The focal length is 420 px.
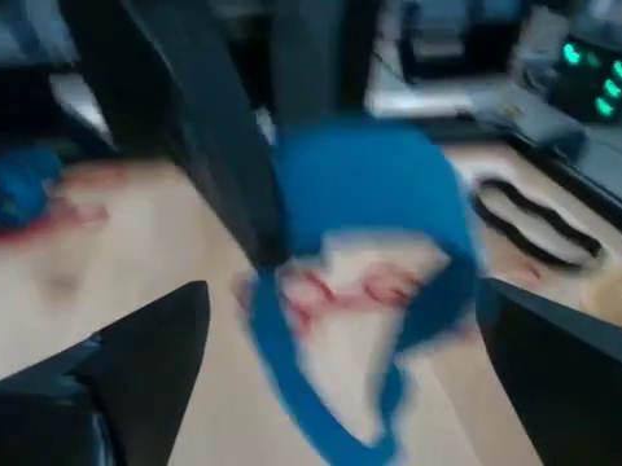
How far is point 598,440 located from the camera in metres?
0.070

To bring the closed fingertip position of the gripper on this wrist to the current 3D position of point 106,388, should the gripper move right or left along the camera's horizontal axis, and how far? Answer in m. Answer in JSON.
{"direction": "left", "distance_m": 0.037}

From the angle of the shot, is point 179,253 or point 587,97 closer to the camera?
point 179,253

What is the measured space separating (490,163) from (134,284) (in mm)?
416

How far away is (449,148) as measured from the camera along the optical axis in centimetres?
53.6

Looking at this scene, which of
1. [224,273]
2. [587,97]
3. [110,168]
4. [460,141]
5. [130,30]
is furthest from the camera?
[587,97]

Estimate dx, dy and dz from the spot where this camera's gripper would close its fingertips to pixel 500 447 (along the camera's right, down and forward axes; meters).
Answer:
(0.096, 0.099, 0.121)

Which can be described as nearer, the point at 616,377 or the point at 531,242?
the point at 616,377

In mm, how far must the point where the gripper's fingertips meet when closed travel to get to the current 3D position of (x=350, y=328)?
191

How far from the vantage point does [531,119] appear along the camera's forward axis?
2.948 metres

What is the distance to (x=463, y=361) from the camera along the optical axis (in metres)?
0.275

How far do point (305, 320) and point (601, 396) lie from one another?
9.32 inches

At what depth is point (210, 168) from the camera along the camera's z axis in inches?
2.78

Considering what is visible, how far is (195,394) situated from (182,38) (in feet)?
0.727

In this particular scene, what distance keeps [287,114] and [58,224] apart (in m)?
0.381

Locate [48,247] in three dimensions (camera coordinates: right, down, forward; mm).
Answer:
(-222, 13, 347)

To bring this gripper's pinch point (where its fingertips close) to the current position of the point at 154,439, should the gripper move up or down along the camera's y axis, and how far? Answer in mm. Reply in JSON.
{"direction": "down", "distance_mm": 21}

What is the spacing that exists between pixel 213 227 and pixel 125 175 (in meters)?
0.145

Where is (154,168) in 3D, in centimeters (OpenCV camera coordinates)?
(-17.5, -7.2, 46.4)

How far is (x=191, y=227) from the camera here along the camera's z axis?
1.246 feet

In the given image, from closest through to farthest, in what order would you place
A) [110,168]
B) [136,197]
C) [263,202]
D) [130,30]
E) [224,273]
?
1. [263,202]
2. [130,30]
3. [224,273]
4. [136,197]
5. [110,168]

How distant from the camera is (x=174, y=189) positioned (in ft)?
1.412

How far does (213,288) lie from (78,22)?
0.246 meters

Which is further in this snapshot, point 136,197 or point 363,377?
point 136,197

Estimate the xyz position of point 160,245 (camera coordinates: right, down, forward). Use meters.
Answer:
(-0.130, 0.010, 0.357)

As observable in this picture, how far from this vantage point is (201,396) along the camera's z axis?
0.804ft

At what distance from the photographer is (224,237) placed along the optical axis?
0.369m
